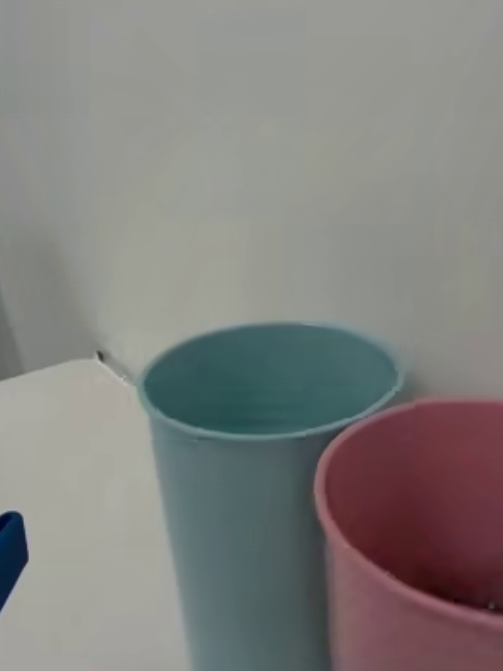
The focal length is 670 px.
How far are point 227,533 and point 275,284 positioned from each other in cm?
25.1

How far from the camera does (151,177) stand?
0.720 metres

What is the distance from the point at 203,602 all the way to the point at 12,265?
3.622ft

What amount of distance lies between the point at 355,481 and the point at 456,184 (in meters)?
0.180

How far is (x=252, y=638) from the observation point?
0.401 m

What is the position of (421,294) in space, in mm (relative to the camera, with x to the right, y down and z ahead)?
(110, -27, 427)

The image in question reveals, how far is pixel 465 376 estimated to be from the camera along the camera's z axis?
0.413 meters

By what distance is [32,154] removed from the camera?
1051mm

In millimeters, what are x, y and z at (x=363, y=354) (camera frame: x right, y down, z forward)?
(76, 13, 446)

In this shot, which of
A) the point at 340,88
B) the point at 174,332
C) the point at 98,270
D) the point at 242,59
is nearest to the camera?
the point at 340,88

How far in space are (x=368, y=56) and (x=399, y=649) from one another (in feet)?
1.102

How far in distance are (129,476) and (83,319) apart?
0.418 meters

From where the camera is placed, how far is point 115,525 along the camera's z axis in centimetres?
63.4

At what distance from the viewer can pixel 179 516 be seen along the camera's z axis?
397 millimetres

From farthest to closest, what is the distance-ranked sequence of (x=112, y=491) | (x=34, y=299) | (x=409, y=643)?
(x=34, y=299) → (x=112, y=491) → (x=409, y=643)

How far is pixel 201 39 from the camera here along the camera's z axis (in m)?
0.564

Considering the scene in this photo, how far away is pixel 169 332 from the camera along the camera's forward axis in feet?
2.578

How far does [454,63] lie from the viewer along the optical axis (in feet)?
1.180

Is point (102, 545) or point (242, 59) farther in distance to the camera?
point (102, 545)

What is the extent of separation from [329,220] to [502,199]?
0.492 ft

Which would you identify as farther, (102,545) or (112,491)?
(112,491)

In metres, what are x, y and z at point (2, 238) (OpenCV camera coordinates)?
(-0.510, -0.200, 1.376)
